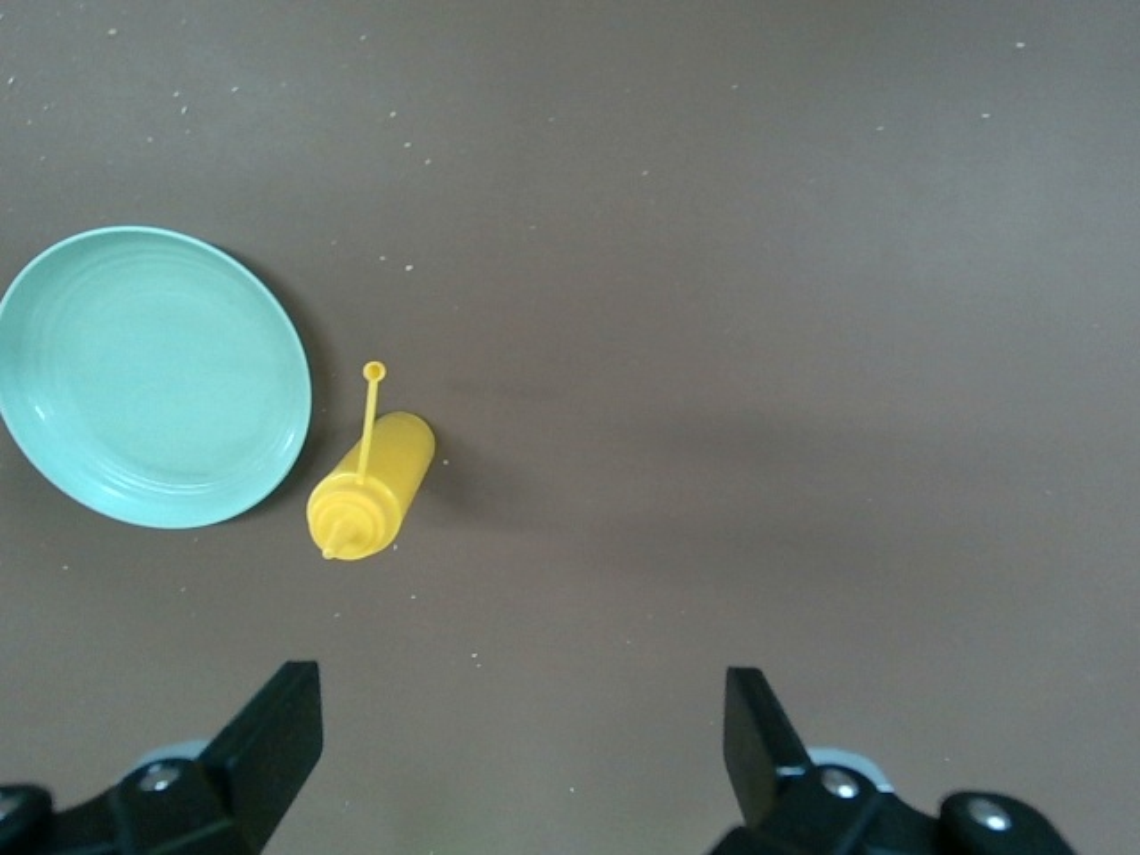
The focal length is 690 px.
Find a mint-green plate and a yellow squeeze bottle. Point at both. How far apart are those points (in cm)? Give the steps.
Mint-green plate: pixel (155, 396), depth ~ 46.4 cm
Yellow squeeze bottle: pixel (358, 506), depth ~ 34.2 cm
Offset across the image ~ 18.7 cm
Depth offset = 46.4 - 34.2 = 12.2 cm
Straight-line distance = sqrt(offset across the image**2 + depth offset**2) = sqrt(18.7**2 + 12.2**2) = 22.3 cm
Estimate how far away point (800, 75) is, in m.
0.443
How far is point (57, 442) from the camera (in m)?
0.457
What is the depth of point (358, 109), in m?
0.432
